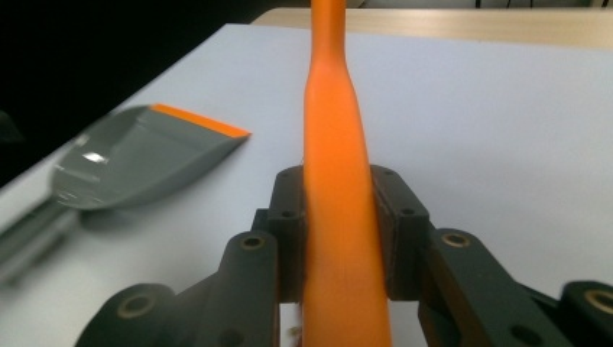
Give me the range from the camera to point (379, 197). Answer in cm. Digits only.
8.8
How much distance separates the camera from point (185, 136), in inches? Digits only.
12.9
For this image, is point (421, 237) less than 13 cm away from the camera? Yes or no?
yes
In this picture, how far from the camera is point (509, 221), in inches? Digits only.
7.0
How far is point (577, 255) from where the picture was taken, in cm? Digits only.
15.8
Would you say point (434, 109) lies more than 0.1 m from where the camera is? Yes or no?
yes
